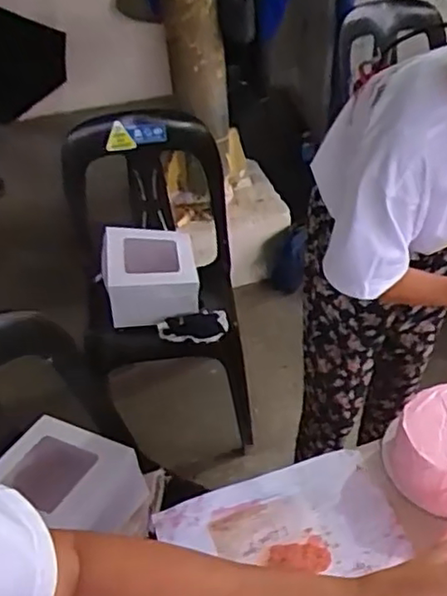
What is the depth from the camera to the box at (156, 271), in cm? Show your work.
Opposite edges: (150, 229), (150, 326)
True span across the view ≈ 25.4 cm
Span in the image = 326 - 229 = 97 px
Focal length ≈ 630 px
Depth = focal length × true span / span in the image = 630 × 25.4 / 97 = 165.0 cm
